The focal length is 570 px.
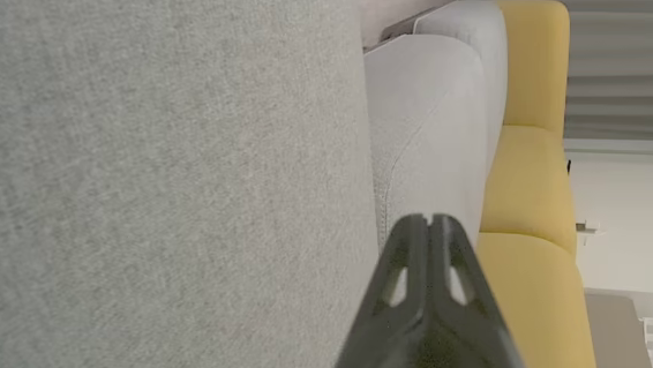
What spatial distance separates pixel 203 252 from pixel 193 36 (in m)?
0.072

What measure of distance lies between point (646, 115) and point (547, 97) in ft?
3.815

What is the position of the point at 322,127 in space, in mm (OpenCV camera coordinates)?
(-1, -30, 301)

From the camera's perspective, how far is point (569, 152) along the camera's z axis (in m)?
3.231

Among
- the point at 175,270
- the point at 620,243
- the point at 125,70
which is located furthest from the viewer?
the point at 620,243

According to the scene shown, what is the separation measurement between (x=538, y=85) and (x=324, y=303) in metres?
2.587

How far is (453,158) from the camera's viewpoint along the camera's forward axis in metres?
0.928

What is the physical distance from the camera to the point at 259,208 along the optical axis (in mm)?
235

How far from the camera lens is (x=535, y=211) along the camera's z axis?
69.99 inches

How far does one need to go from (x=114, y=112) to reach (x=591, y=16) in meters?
3.603

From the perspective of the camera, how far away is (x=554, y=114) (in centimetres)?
263.0

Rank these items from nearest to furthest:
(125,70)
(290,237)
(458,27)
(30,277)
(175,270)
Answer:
(30,277), (125,70), (175,270), (290,237), (458,27)

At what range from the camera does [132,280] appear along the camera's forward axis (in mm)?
169

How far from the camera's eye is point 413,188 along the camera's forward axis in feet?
2.275

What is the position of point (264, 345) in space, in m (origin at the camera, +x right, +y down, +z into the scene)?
(-0.025, 0.067, 0.242)

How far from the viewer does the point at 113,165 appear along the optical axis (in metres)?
0.161

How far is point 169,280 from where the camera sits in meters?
0.184

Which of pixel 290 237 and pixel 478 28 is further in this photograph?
pixel 478 28

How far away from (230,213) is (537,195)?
1855mm

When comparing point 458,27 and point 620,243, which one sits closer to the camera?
point 458,27

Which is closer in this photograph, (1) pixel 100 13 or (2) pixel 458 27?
(1) pixel 100 13

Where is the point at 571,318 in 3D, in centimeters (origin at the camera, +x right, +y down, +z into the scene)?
(59.1, 32.9, 128.5)

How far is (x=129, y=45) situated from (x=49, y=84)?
0.097 ft
